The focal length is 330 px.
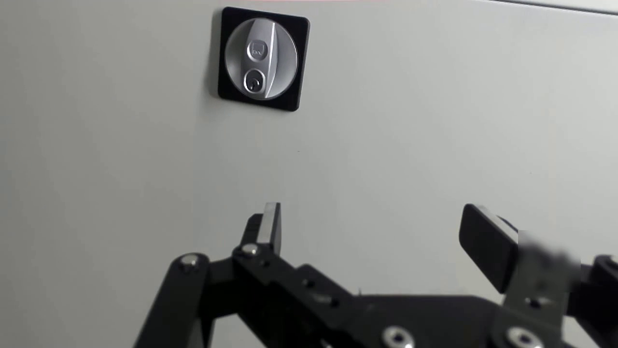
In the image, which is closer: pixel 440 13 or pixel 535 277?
pixel 535 277

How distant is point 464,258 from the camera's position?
36.4 centimetres

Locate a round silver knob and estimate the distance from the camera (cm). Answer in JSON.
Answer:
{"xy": [284, 50], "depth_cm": 32.9}

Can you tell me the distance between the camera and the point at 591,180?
31.8cm

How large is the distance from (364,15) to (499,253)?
0.26 meters

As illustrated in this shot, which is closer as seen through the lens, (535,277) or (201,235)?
(535,277)

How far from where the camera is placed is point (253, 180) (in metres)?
0.38

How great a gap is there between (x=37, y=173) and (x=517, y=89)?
580mm

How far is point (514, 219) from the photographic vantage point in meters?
0.34

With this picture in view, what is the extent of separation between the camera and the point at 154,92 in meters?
0.38

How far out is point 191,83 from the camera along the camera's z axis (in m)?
0.37

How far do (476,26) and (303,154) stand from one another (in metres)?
0.20

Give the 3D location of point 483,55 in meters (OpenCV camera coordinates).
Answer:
(0.165, -0.109, 0.306)

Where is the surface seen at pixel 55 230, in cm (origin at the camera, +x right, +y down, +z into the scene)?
(-35.1, 8.0, 46.8)

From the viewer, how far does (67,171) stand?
43.5cm

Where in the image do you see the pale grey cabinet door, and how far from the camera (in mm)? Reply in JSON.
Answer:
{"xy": [145, 193], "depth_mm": 419}

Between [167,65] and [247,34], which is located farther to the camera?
[167,65]

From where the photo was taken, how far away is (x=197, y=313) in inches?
3.41

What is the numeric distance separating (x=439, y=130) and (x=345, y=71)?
0.364ft
